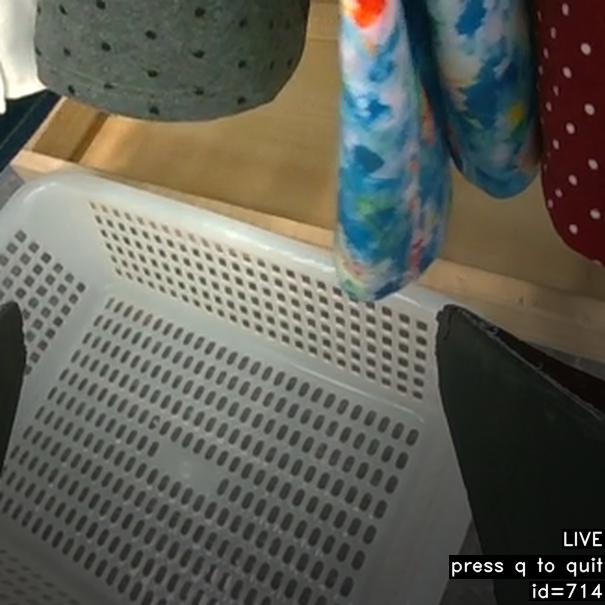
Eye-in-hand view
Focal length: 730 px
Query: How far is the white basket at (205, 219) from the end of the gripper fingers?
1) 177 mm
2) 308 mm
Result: 2
